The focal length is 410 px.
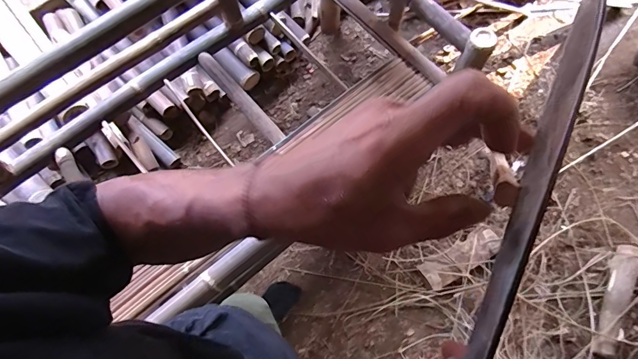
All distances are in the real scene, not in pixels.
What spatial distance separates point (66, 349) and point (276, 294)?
1131 millimetres

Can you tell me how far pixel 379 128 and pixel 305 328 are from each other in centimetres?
125.4

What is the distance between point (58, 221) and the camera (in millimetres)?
284

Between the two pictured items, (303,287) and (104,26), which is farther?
(303,287)

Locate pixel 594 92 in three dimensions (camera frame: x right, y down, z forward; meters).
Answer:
(1.057, -0.335, 1.557)

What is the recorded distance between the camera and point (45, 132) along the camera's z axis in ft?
3.87

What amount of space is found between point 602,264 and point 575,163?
375 millimetres

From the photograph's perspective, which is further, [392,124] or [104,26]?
[104,26]

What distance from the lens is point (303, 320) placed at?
52.25 inches

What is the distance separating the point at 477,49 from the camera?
1.10 meters

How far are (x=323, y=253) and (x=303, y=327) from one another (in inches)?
9.79

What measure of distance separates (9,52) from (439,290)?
1.69 m

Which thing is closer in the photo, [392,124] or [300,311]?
[392,124]

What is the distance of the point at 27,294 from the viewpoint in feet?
0.77

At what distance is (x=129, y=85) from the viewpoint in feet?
4.15

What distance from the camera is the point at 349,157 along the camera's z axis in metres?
0.19

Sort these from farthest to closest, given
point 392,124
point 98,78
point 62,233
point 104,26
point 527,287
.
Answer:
point 527,287
point 98,78
point 104,26
point 62,233
point 392,124

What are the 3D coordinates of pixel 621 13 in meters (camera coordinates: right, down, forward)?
(1.229, -0.676, 1.645)

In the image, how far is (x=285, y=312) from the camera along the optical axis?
1312 mm

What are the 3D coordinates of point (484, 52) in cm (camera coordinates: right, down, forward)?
(45.5, -35.1, 111.5)

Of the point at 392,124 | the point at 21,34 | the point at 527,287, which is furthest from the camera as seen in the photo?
the point at 21,34

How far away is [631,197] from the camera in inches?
56.15

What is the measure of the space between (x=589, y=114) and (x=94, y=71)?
1.69 m
